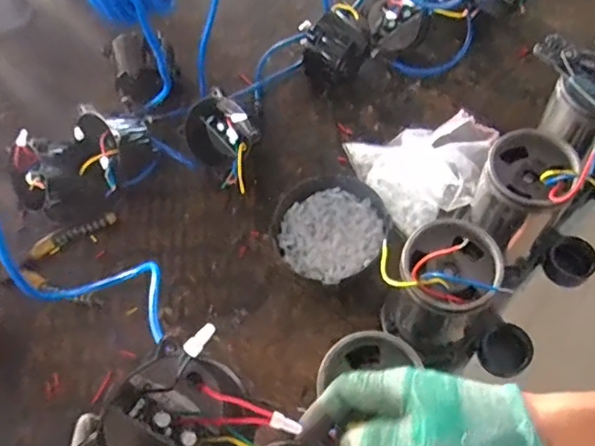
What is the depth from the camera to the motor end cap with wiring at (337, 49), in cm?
76.2
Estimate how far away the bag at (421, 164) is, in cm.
65.9
